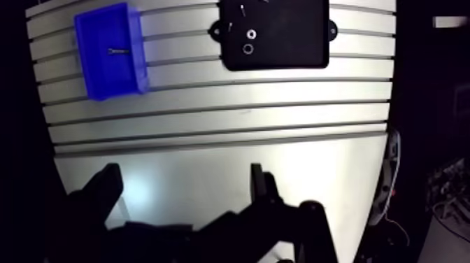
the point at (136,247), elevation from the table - 43.8 cm
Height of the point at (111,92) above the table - 3.5 cm
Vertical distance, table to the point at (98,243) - 44.0 cm
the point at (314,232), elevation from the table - 42.9 cm
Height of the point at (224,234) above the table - 43.3 cm
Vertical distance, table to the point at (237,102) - 0.0 cm
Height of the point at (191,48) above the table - 0.0 cm
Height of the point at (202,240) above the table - 43.6 cm
